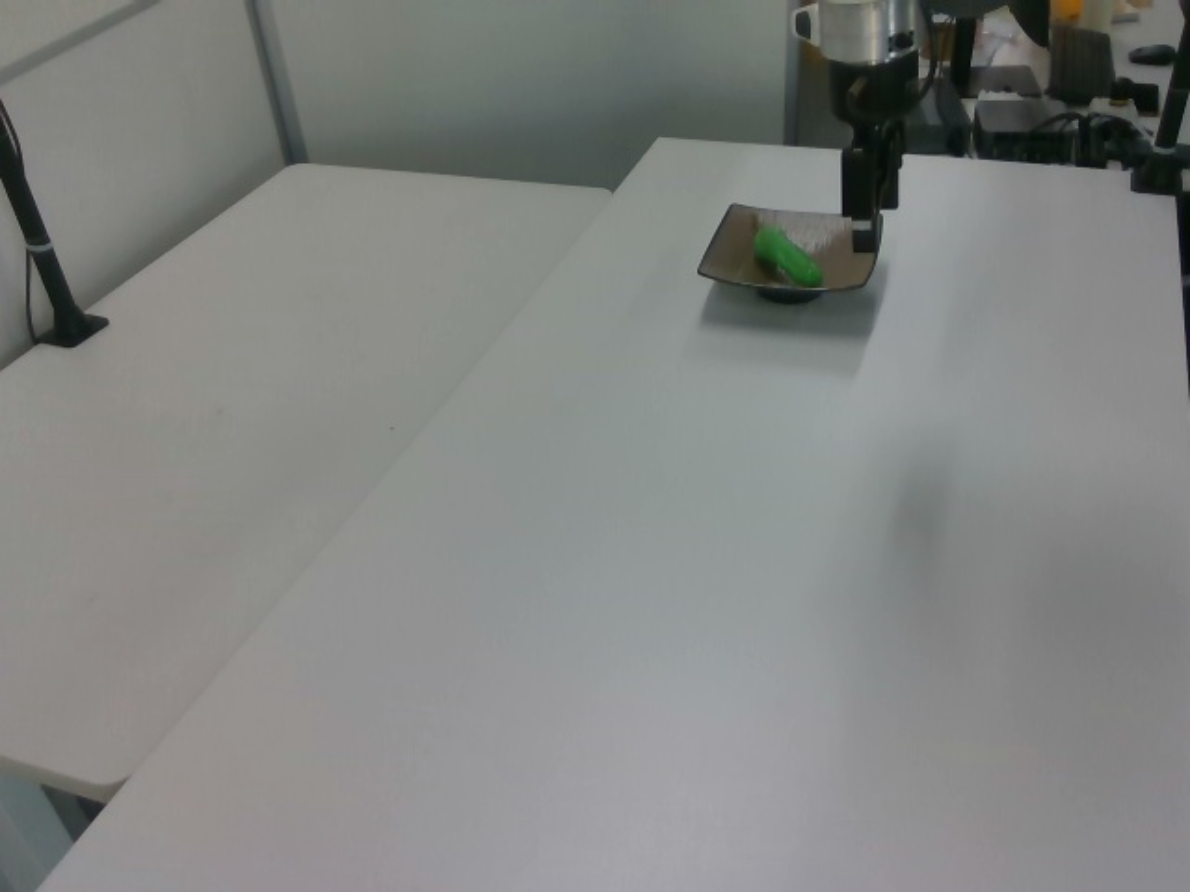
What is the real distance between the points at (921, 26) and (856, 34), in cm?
5.7
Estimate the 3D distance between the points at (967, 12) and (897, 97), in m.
0.14
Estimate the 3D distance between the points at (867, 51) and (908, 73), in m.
0.05
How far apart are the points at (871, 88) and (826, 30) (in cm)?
6.1
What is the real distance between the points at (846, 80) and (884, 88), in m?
0.03
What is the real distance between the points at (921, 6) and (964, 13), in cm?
10.6
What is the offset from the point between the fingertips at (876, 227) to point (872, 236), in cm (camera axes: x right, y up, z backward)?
-1.5, -1.7, 4.7
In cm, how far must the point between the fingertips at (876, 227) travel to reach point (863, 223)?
5.7
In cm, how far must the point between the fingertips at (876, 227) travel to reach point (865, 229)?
6.2
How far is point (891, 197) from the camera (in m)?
1.09
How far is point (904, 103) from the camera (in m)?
0.97
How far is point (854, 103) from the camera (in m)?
0.97
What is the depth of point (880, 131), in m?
0.99
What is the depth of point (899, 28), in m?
0.92
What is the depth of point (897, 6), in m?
0.91
